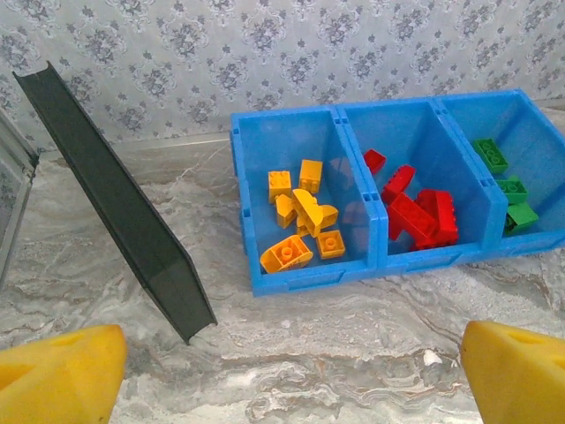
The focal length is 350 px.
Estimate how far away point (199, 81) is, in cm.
55.9
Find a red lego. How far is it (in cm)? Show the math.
Pixel: (375, 161)
Opposite edges: (366, 153), (381, 168)
Size in the image = sqrt((381 - 366)^2 + (168 - 153)^2) = 21 px
True size: about 3.6 cm
Depth = focal length * true size / size in the image = 350 * 3.6 / 21 = 60.0 cm
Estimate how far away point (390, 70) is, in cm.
61.0
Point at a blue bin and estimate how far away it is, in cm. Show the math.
Pixel: (269, 140)
Opposite edges: (299, 109), (321, 285)
Size in the image = sqrt((321 - 299)^2 + (285 - 109)^2) = 177 px
True size: about 24.7 cm
Depth = focal length * true size / size in the image = 350 * 24.7 / 177 = 48.8 cm
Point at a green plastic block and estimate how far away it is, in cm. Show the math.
Pixel: (487, 149)
Opposite edges: (480, 140), (502, 172)
Size in the image = sqrt((502 - 480)^2 + (172 - 140)^2) = 39 px
True size: about 6.9 cm
Depth = focal length * true size / size in the image = 350 * 6.9 / 39 = 61.9 cm
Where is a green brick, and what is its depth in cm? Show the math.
Pixel: (513, 187)
Opposite edges: (507, 179), (521, 202)
Size in the image = sqrt((521 - 507)^2 + (202 - 179)^2) = 27 px
True size: about 3.8 cm
Depth = focal length * true size / size in the image = 350 * 3.8 / 27 = 49.3 cm
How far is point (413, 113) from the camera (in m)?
0.53
